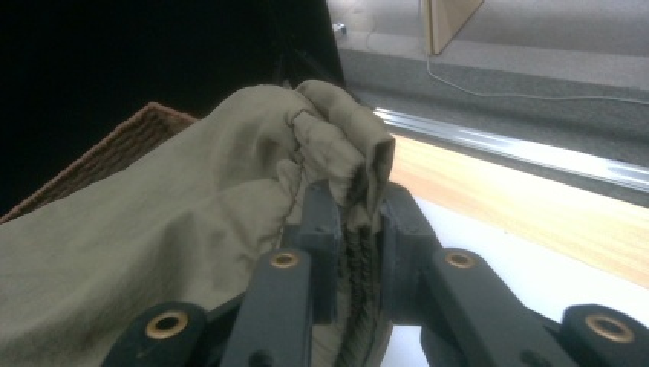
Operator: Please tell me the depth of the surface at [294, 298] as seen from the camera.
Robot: 5.7cm
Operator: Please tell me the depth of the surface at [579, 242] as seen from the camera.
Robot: 32.6cm
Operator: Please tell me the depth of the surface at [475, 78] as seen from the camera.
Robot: 148.6cm
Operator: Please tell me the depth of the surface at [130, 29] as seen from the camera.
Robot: 102.1cm
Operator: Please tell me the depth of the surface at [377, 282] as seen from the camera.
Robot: 8.3cm
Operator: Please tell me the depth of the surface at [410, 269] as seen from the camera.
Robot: 7.6cm
